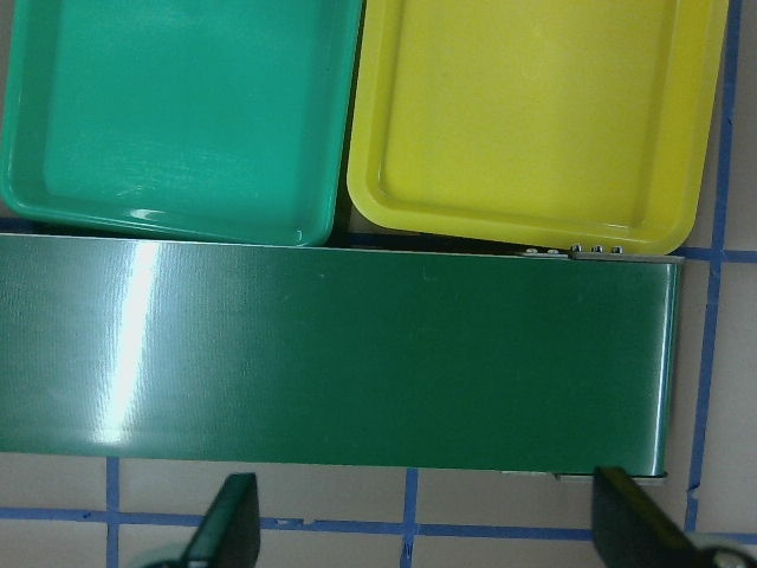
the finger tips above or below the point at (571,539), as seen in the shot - above
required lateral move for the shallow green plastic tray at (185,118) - left
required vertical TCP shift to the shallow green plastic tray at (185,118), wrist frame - 0.155 m up
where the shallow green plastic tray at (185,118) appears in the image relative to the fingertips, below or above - above
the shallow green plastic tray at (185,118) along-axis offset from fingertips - 0.285 m
